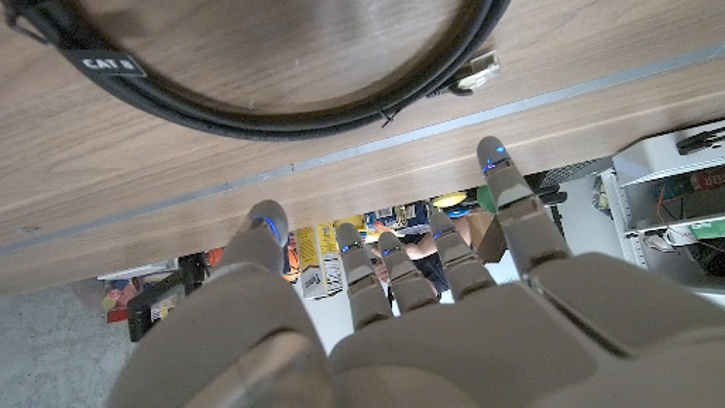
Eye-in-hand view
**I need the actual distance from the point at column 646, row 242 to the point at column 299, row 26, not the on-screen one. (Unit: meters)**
2.325 m

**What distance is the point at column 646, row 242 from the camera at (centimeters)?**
177.2 cm

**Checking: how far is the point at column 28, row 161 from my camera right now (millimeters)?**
193 mm

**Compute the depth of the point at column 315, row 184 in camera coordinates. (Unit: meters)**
0.339 m

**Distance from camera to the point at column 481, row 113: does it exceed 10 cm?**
Yes

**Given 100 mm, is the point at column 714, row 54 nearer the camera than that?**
No

